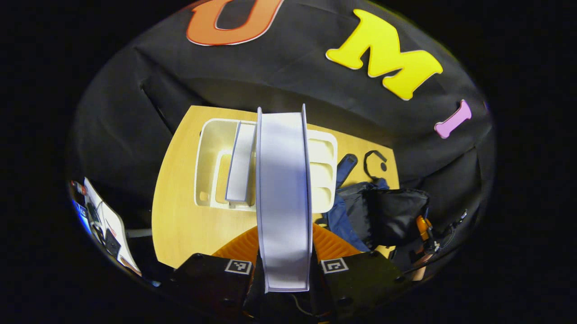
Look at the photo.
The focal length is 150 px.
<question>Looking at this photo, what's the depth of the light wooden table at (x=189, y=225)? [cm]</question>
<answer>approximately 32.3 centimetres</answer>
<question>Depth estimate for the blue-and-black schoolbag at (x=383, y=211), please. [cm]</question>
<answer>approximately 40.9 centimetres</answer>
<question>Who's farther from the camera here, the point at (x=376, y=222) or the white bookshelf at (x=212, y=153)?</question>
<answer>the point at (x=376, y=222)</answer>
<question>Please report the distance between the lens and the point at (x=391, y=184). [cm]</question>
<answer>approximately 60.0 centimetres</answer>
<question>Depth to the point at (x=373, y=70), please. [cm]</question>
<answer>approximately 25.7 centimetres</answer>
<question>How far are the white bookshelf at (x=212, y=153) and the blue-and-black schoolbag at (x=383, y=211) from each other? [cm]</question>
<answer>approximately 61.5 centimetres</answer>
